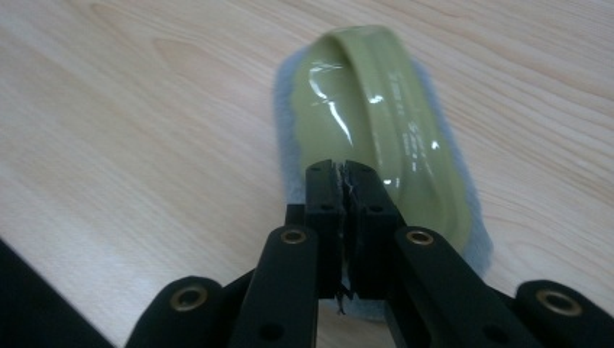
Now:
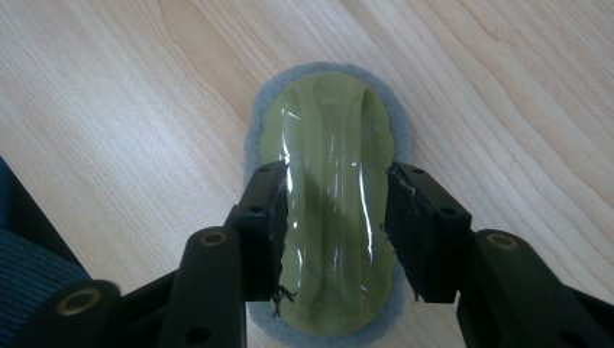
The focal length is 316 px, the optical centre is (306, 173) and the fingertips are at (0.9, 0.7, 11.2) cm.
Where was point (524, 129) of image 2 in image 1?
[518, 68]
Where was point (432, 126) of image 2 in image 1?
[439, 84]
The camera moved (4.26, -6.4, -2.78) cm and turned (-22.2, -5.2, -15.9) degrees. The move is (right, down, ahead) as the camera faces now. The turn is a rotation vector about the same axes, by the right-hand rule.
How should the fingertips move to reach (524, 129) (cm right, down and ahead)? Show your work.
In image 1: (518, 68)
Lens distortion: small
Corrected for the turn = (518, 68) rotated by (22.2, 5.2, 15.9) degrees = (661, -17)
Shift in y = -17 - 129 = -146 px
Pixels from centre = -17 - 173 = -190 px
Depth = (focal length * move down - pixels from centre * move ahead) / shift = (316 * (-6.4) - (-190) * (-2.78)) / (-146) = (-2022.4 - 528.2) / (-146) = -2550.6 / (-146) = 17.5 cm
Right of the camera = (x - centre x) * depth / focal length = (524 - 306) * 17.5 / 316 = 12.1 cm
Down from the camera = (y - centre y) * depth / focal length = (129 - 173) * 17.5 / 316 = -2.4 cm
Offset = (right, down, depth) - fingertips = (12.1, -2.4, 17.5) - (0.9, 0.7, 11.2) = (11.2, -3.1, 6.3) cm
Would closing now pinch that exact spot? no
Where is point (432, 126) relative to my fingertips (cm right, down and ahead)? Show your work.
In image 1: (439, 84)
Lens distortion: small
Corrected for the turn = (439, 84) rotated by (22.2, 5.2, 15.9) degrees = (549, -21)
Shift in y = -21 - 126 = -147 px
Pixels from centre = -21 - 173 = -194 px
Depth = (focal length * move down - pixels from centre * move ahead) / shift = (316 * (-6.4) - (-194) * (-2.78)) / (-147) = (-2022.4 - 539.32) / (-147) = -2561.72 / (-147) = 17.4 cm
Right of the camera = (x - centre x) * depth / focal length = (432 - 306) * 17.4 / 316 = 6.9 cm
Down from the camera = (y - centre y) * depth / focal length = (126 - 173) * 17.4 / 316 = -2.6 cm
Offset = (right, down, depth) - fingertips = (6.9, -2.6, 17.4) - (0.9, 0.7, 11.2) = (6.0, -3.3, 6.2) cm
Would closing now pinch that exact spot? no
